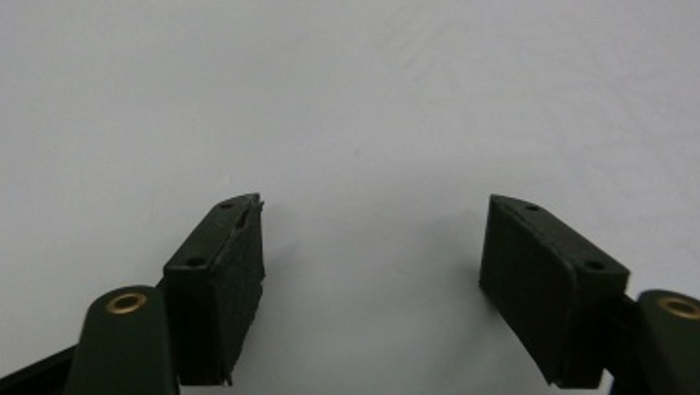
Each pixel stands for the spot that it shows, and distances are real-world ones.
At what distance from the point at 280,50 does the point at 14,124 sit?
0.098 meters

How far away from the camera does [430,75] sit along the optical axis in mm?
152

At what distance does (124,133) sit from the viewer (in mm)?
137

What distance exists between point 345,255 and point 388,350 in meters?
0.028

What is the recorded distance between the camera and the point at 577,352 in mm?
68

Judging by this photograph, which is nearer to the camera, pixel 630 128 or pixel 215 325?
pixel 215 325

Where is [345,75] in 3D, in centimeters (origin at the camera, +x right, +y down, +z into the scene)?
(-0.2, -4.5, 15.2)

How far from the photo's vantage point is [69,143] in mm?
135

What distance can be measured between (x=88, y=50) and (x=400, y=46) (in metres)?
0.123

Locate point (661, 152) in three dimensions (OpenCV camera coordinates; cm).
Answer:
(9.9, -1.4, 13.5)

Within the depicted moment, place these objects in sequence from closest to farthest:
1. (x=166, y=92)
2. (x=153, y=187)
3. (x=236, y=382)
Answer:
(x=236, y=382) < (x=153, y=187) < (x=166, y=92)

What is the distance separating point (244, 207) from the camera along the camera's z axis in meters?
0.087

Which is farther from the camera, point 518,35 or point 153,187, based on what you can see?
point 518,35

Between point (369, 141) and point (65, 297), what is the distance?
10.0 cm

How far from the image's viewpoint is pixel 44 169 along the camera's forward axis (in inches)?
5.11

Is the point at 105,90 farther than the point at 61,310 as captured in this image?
Yes

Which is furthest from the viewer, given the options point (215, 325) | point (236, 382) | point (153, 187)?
point (153, 187)

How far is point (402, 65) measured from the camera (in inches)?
6.08

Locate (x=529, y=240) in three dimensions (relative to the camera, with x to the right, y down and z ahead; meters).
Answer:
(0.032, 0.008, 0.076)

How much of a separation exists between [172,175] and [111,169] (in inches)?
0.82

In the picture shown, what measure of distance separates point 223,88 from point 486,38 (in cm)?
10.2

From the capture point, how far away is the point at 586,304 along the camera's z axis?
65 mm

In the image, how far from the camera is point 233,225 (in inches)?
3.14
